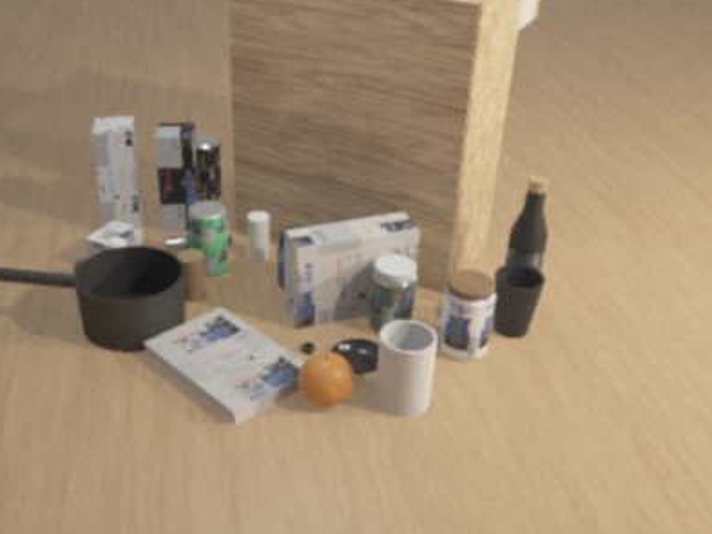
The box at (339, 265) has a depth from the camera of 1.36 m.
In camera coordinates, the cylinder at (194, 274) has a depth of 1.42 m.
The cup at (517, 301) sits 1.36 m from the camera.
